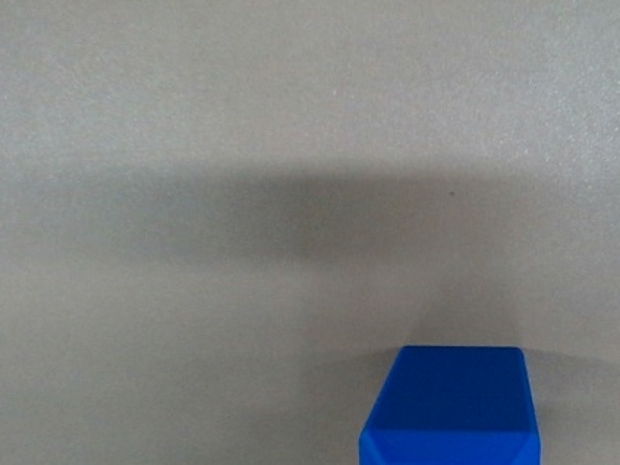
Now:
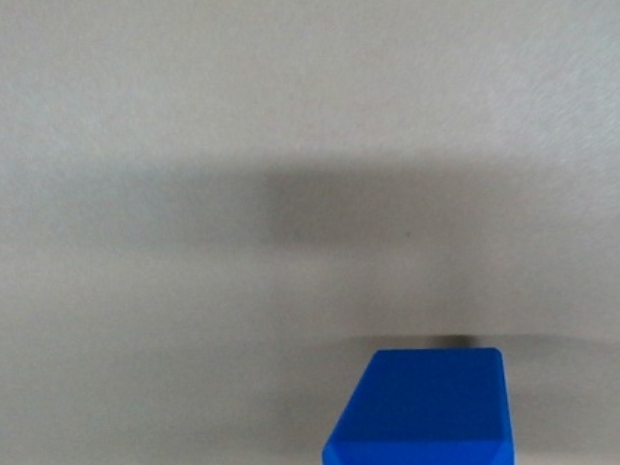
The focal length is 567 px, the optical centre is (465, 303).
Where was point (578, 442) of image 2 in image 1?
out of view
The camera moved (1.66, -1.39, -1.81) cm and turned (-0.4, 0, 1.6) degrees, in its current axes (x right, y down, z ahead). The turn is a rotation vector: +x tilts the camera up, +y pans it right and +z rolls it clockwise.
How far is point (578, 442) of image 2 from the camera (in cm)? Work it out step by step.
Match in image 1: out of view, so can't triangulate
Depth by eye ≈ 23.2 cm
